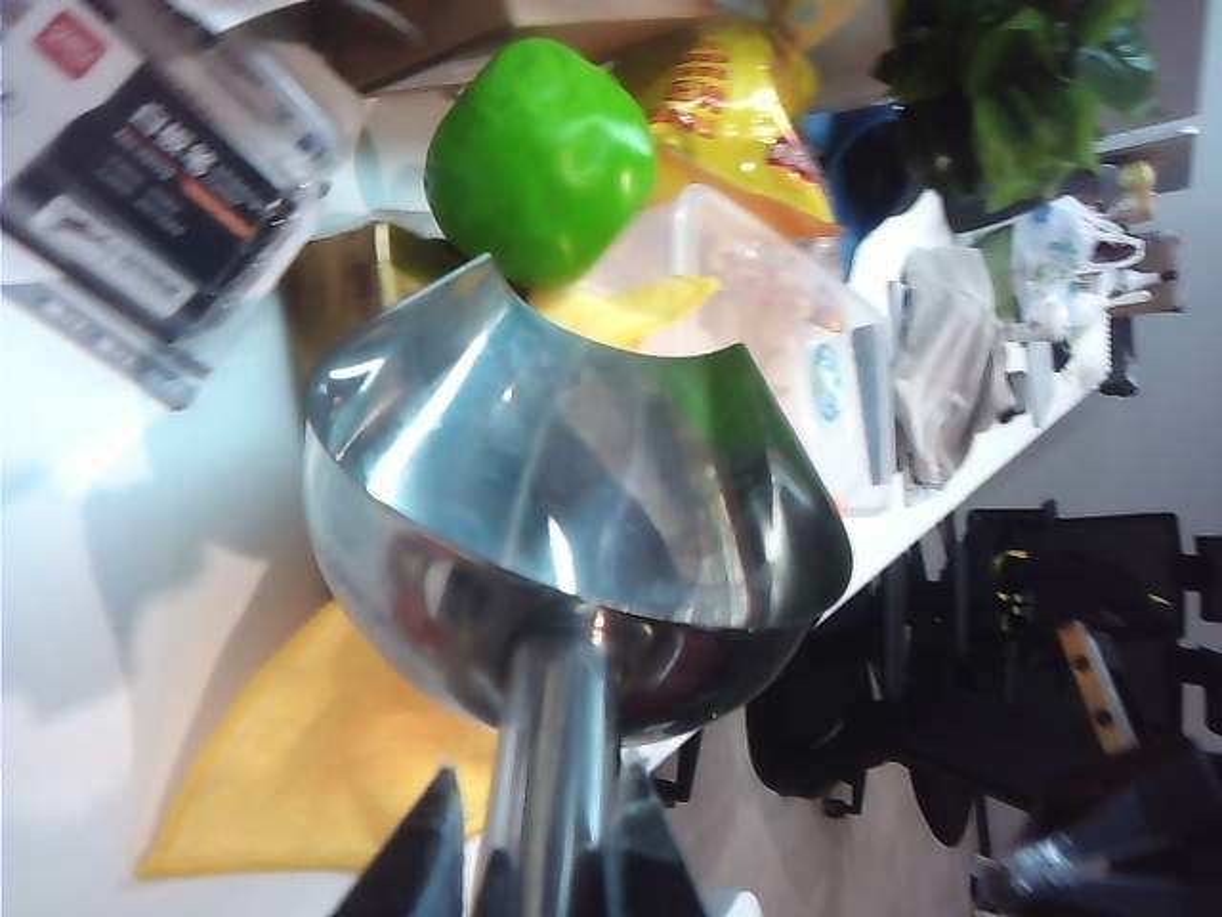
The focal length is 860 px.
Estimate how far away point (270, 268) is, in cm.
28.9
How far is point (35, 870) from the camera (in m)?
0.231
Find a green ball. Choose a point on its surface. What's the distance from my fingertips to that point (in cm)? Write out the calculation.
Where the fingertips would meet: pixel (542, 808), depth ≈ 9.5 cm
Green ball: pixel (539, 155), depth ≈ 27.9 cm
Forward = object depth - fingertip depth = 27.9 - 9.5 = 18.4 cm
Right of the fingertips ≈ -1.9 cm
Down from the fingertips ≈ -13.6 cm
Total distance = √(forward² + right² + down²) = √(18.4² + (-1.9)² + (-13.6)²) = 23.0 cm
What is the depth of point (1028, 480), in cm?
330.4
